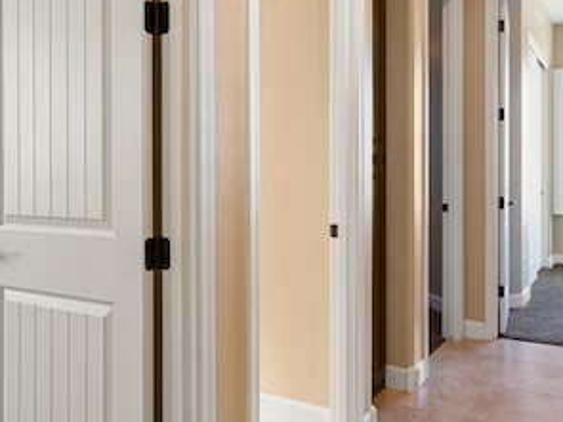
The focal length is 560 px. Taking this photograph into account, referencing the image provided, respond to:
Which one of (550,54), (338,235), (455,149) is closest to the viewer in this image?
(338,235)

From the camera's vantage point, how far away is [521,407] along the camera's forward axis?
272 cm

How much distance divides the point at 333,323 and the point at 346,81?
3.36 ft

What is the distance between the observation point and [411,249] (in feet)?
9.69

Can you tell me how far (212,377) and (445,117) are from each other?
2.69 metres

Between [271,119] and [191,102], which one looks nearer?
[191,102]

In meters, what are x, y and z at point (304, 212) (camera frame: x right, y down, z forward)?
(0.11, 0.00, 2.52)

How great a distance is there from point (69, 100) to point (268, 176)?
3.71ft

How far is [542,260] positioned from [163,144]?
5991 mm

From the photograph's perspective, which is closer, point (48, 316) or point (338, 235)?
point (48, 316)

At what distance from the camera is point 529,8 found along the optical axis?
531 cm

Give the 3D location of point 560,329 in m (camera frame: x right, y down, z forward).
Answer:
(2.05, 0.86, 4.05)

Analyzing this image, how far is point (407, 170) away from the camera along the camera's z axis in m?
2.97

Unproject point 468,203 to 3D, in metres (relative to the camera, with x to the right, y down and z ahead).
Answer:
(1.29, -0.06, 3.76)

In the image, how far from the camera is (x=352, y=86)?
90.0 inches

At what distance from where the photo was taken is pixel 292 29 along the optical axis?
2.50 meters

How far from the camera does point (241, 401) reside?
1.70 meters

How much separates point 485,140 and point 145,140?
2814 millimetres

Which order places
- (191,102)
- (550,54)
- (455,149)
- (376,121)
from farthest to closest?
(550,54) → (455,149) → (376,121) → (191,102)

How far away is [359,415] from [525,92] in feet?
12.1

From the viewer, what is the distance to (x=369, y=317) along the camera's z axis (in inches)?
95.8

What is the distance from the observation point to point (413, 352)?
2.98m

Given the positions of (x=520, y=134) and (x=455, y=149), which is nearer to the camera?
(x=455, y=149)
